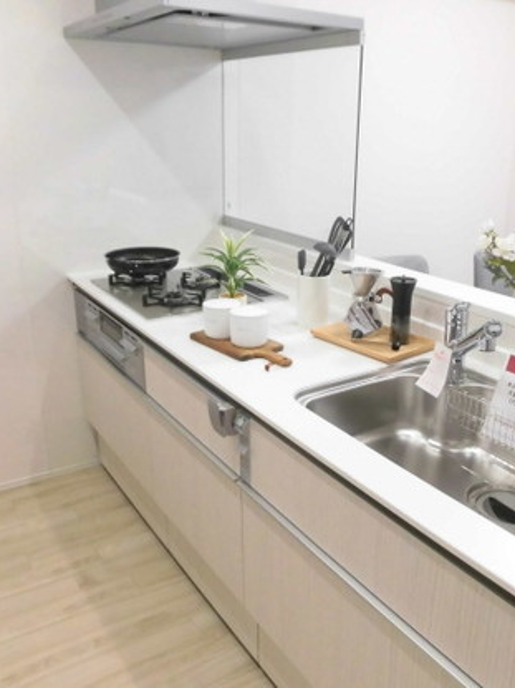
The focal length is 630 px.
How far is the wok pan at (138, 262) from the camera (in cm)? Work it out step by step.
Edge pixels: (106, 262), (178, 262)
Physical span ≈ 27.2 cm
Span in pixels = 178 − 106 = 72 px
Distance from the camera = focal length × physical span / span in pixels = 630 × 27.2 / 72 = 238.0 cm
